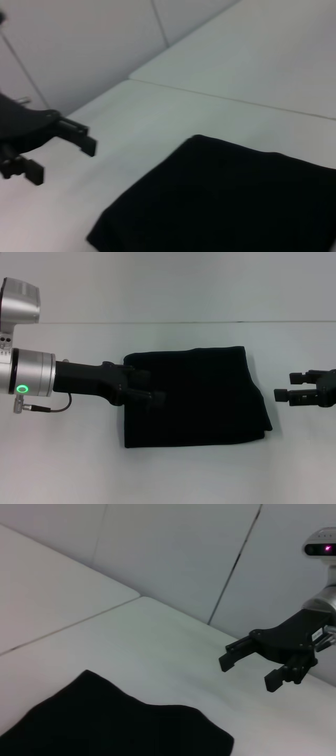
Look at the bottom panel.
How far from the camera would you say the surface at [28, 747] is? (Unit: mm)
318 millimeters
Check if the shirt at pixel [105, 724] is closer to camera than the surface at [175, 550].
yes
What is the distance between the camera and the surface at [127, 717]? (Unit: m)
0.402 meters
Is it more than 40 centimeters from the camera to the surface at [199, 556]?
yes
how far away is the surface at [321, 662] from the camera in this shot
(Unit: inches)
30.8 inches
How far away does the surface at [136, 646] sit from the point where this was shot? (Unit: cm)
59.6 centimeters
